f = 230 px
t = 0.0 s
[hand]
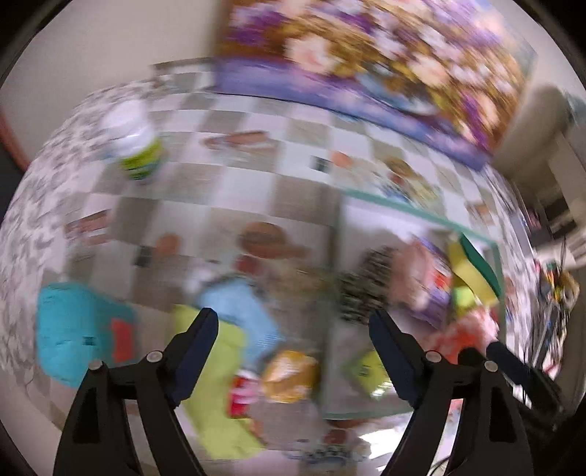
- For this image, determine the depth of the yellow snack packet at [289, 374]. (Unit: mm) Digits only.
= 167
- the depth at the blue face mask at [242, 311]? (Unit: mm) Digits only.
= 188
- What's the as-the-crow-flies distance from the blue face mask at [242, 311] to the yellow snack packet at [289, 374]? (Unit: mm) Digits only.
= 68
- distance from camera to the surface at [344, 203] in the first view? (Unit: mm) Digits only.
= 231
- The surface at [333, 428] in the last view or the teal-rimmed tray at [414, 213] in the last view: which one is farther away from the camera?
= teal-rimmed tray at [414, 213] in the last view
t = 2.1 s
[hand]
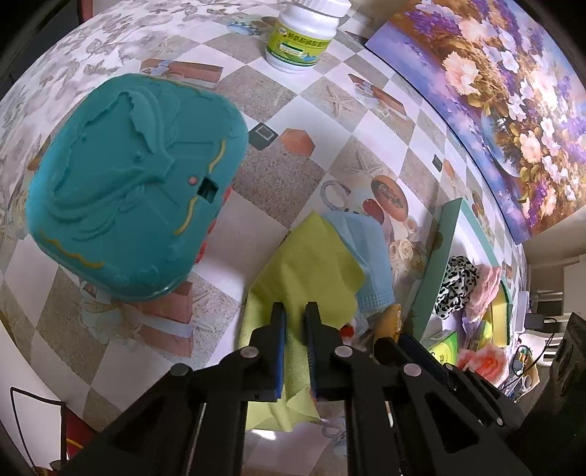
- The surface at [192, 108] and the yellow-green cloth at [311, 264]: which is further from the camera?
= yellow-green cloth at [311, 264]
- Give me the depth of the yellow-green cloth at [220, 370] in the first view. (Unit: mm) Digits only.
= 151
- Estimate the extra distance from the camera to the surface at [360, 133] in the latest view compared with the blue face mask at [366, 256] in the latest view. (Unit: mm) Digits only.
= 44
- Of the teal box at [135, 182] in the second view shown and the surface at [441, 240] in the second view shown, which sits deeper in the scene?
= surface at [441, 240] in the second view shown
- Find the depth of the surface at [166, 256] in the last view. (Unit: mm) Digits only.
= 57
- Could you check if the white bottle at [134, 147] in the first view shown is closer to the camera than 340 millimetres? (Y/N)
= Y.
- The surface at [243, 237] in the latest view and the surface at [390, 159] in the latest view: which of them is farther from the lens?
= surface at [390, 159] in the latest view
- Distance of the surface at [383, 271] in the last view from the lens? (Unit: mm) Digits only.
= 163
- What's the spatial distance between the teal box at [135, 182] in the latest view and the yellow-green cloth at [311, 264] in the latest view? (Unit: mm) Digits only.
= 103
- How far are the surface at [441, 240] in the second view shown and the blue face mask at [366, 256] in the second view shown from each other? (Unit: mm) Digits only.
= 119
